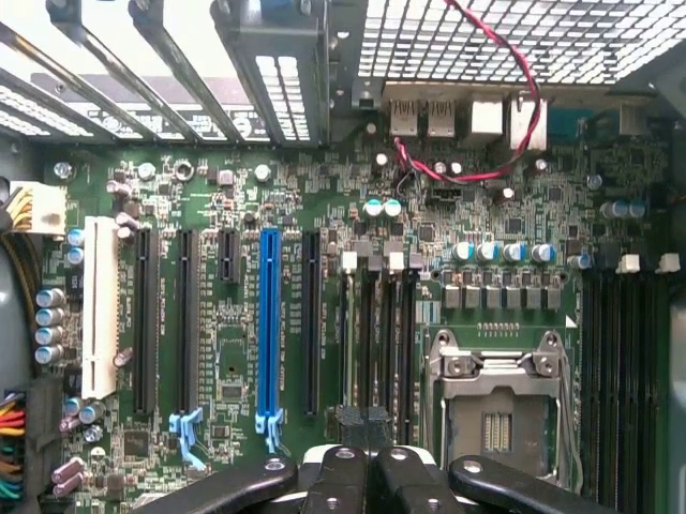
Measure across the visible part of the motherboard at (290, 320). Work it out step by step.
Actual size ≈ 28.7 cm
Opposite edges: (44, 331), (613, 307)
Size in the image = √((613 - 44)² + (331 - 307)²) = 570 px
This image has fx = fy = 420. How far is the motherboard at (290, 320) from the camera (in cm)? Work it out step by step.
Depth = focal length · actual size / size in the image = 420 · 28.7 / 570 = 21.1 cm
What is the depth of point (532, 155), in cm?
19.9
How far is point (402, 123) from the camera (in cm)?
20.1
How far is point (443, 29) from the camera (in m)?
0.140
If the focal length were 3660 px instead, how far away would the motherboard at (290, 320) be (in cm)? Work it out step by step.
Depth = focal length · actual size / size in the image = 3660 · 28.7 / 570 = 184.3 cm
